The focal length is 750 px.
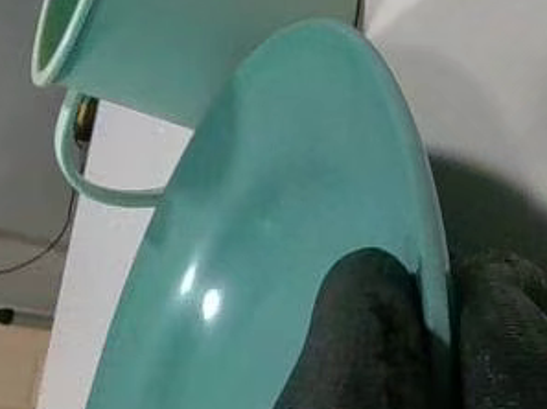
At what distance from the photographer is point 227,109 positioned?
219mm

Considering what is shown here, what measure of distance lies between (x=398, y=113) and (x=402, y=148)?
11 millimetres

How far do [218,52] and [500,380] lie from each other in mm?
196

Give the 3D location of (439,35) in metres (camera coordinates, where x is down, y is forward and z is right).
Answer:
(-0.048, 0.208, 0.047)

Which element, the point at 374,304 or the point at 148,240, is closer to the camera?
the point at 374,304

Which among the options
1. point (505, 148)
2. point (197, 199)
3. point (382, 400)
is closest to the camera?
point (382, 400)

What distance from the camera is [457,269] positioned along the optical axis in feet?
0.284

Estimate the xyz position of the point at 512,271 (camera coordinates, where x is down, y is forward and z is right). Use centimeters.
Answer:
(0.7, 8.1, 2.7)

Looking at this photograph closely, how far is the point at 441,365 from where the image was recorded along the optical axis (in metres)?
0.075

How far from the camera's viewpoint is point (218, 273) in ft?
0.744

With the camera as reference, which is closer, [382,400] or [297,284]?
[382,400]

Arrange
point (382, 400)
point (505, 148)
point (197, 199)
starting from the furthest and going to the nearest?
point (197, 199), point (505, 148), point (382, 400)

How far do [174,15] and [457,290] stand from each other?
6.88 inches

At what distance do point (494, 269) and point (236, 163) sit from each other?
13.7 cm

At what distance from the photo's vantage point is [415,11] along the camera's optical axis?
0.739 ft

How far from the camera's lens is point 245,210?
21.3 cm

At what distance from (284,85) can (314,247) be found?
0.131ft

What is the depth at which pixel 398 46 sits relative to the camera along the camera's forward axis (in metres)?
0.230

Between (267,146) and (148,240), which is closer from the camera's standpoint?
(267,146)

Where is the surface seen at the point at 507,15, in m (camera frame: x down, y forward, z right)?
(-0.047, 0.181, 0.058)

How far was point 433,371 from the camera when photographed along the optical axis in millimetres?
74

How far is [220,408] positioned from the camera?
0.215m

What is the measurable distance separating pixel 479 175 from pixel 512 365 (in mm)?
114
